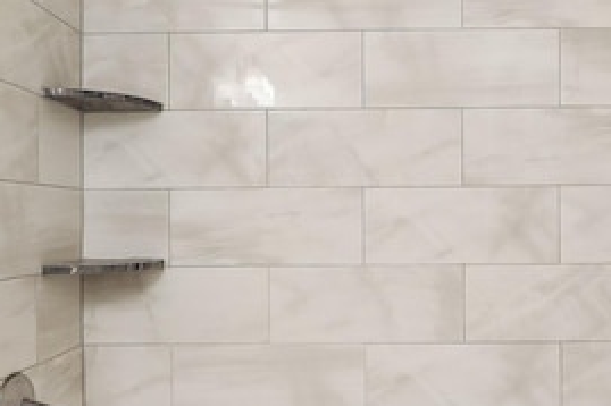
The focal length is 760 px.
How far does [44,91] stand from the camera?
166cm

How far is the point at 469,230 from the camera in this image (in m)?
1.81

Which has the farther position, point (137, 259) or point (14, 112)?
point (137, 259)

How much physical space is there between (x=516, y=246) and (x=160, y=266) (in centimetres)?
86

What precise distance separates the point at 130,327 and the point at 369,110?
0.79m

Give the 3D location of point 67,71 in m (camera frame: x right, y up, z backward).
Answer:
(-0.55, 0.31, -1.82)

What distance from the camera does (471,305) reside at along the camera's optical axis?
1807 mm

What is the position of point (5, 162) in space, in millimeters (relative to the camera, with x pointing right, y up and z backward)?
(-575, 78, -1517)

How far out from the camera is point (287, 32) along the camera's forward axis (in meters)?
1.86

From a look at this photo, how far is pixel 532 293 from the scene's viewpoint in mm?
1795

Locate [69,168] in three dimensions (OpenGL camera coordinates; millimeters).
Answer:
(-550, 78, -1832)

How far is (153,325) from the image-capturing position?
1884 mm

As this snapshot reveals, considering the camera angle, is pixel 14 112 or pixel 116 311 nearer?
pixel 14 112

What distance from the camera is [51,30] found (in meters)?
1.74

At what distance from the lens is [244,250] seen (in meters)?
1.86

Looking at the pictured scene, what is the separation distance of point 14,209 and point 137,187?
39cm

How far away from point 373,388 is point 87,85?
1.03 meters

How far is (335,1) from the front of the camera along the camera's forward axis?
1.85 meters

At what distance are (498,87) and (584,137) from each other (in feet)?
0.79

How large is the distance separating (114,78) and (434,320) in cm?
98
